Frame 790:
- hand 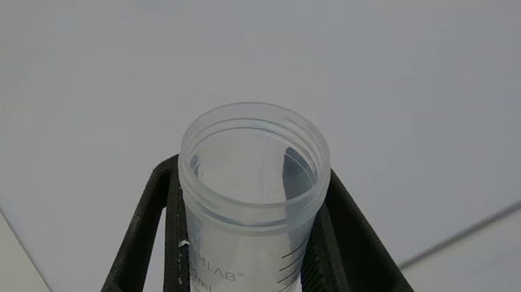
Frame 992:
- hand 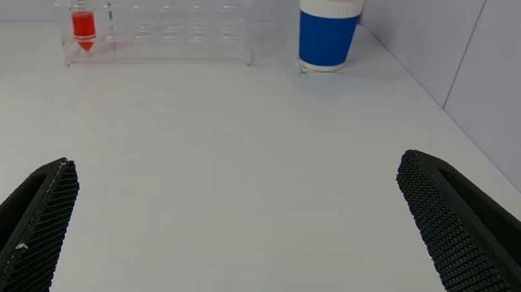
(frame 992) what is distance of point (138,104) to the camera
451 millimetres.

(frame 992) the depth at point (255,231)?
304 millimetres.

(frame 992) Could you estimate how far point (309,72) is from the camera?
552 millimetres.

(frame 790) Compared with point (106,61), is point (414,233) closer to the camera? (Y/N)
Y.

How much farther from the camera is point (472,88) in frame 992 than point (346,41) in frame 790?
179 millimetres.

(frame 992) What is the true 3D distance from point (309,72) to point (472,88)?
184 millimetres.

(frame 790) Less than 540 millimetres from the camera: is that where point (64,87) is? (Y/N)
Y.

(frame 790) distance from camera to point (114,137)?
311 millimetres.

